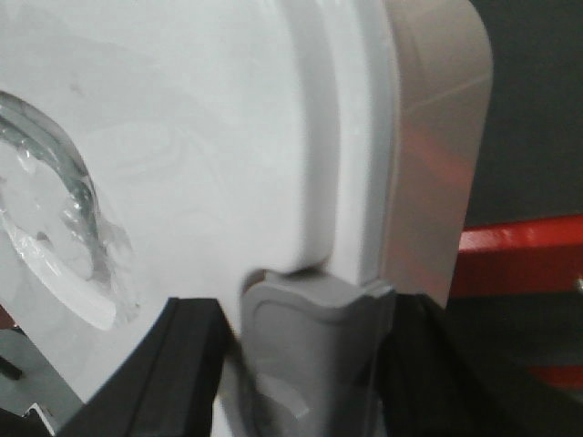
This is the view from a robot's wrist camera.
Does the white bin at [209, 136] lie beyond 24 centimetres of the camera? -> no
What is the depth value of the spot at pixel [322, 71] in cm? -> 8.0 centimetres
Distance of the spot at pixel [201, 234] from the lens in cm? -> 11.7 centimetres
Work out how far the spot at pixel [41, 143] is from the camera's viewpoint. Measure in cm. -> 15.1 centimetres
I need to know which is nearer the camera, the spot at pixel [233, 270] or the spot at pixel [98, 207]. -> the spot at pixel [233, 270]
